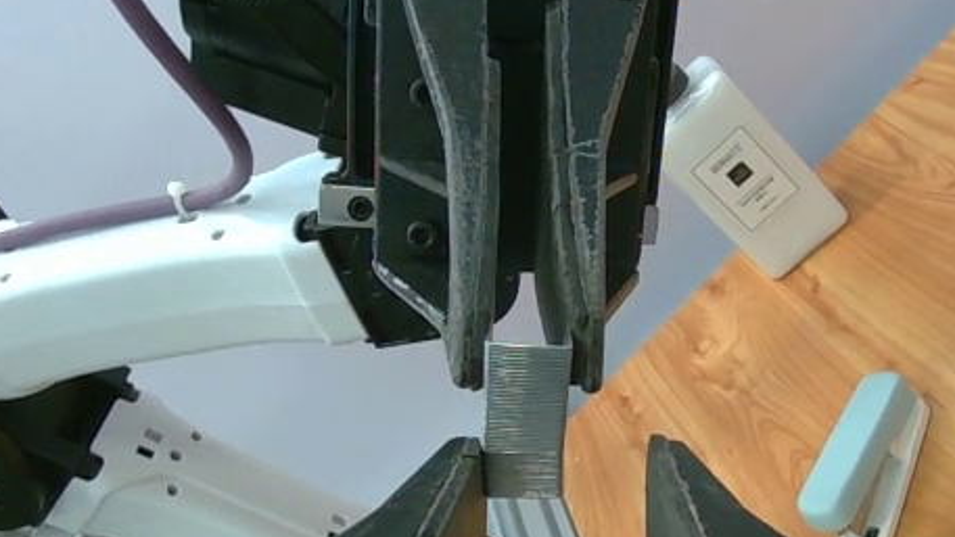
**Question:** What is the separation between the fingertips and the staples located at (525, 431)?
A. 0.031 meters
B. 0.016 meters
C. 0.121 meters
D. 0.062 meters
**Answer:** B

